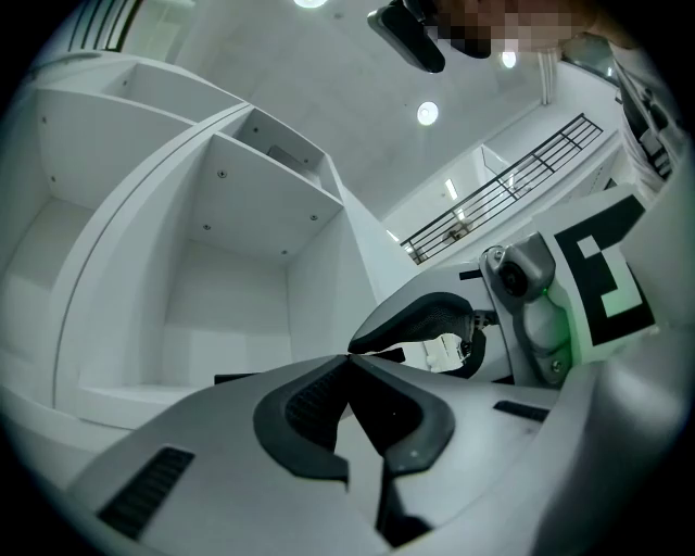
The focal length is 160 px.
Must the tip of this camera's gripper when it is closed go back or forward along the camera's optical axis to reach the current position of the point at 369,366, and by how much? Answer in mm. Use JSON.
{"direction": "back", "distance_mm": 22}

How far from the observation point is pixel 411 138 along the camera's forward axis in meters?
2.275

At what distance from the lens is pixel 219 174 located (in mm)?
200

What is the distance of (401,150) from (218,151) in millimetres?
3353

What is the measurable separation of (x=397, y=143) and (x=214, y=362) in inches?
137.52

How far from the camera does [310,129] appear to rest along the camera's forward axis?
2.020 metres

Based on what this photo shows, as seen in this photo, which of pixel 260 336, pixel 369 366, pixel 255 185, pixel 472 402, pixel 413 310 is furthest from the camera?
pixel 260 336

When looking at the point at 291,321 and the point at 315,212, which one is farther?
the point at 291,321

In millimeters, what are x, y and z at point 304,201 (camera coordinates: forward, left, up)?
(297, 85, 148)

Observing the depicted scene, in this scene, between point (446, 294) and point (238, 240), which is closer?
point (446, 294)

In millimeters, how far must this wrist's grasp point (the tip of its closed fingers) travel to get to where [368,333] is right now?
16

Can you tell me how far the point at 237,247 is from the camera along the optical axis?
13.51 inches

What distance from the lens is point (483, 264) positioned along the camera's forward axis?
9.3 cm

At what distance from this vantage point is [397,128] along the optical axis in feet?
6.971

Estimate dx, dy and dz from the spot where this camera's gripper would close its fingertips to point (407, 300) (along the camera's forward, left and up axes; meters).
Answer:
(0.006, -0.036, 0.037)

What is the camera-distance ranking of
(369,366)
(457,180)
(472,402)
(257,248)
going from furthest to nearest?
(457,180)
(257,248)
(369,366)
(472,402)

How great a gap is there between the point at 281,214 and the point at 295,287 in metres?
0.177

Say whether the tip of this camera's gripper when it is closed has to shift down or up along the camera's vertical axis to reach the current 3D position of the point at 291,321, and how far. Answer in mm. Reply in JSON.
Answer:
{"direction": "down", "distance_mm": 55}

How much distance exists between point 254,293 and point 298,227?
18.4 cm

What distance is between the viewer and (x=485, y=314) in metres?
0.086

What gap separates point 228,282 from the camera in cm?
31.7

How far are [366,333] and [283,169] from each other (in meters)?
0.275

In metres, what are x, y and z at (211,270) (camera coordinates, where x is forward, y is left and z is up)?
(0.296, 0.298, 0.014)

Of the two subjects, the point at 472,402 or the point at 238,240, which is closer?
the point at 472,402

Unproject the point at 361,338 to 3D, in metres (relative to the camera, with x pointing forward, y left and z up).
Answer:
(0.120, -0.010, -0.046)

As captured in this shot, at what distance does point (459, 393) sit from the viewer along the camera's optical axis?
4.5 centimetres

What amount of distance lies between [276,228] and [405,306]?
0.323 m
